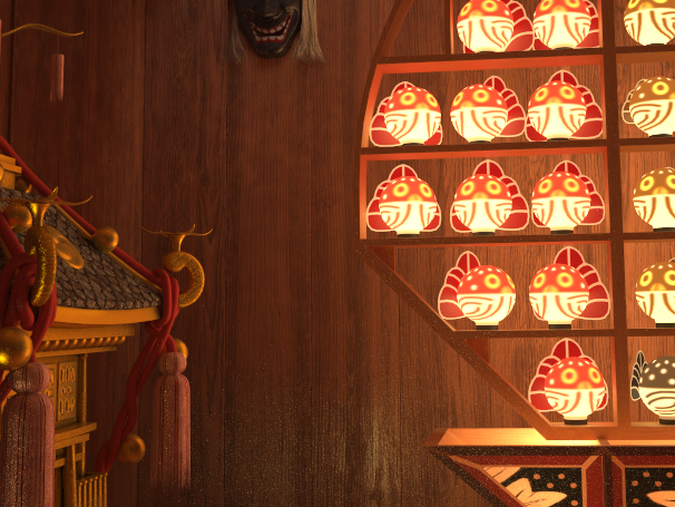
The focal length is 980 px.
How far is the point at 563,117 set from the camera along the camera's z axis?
2.27m

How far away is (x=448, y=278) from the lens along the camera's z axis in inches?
93.4

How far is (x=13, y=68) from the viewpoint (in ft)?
7.64

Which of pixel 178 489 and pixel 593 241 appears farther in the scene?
pixel 593 241

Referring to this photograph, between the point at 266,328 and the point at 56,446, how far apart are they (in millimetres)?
1530

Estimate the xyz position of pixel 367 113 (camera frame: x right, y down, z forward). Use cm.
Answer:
(7, -34, 238)

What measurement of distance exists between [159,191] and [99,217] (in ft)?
1.10

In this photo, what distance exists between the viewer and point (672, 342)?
9.17 ft

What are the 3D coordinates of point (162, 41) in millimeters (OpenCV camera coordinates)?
(-555, -672, 3139)

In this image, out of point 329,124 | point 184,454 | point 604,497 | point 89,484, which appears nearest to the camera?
point 89,484

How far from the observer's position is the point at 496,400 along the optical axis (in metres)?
2.88

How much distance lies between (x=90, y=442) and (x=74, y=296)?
1.45 m

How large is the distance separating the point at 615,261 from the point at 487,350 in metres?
0.36

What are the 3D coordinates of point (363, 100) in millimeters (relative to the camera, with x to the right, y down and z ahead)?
(63, -369, 2364)

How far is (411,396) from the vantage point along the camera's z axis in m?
2.92

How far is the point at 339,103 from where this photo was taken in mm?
3020

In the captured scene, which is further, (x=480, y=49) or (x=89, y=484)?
(x=480, y=49)

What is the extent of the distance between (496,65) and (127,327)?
116cm

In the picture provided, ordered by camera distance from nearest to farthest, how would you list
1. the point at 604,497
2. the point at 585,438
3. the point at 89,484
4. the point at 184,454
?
the point at 89,484
the point at 184,454
the point at 604,497
the point at 585,438

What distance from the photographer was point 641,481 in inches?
81.7

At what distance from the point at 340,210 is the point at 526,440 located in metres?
0.94

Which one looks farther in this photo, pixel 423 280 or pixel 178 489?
pixel 423 280

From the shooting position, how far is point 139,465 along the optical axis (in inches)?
121
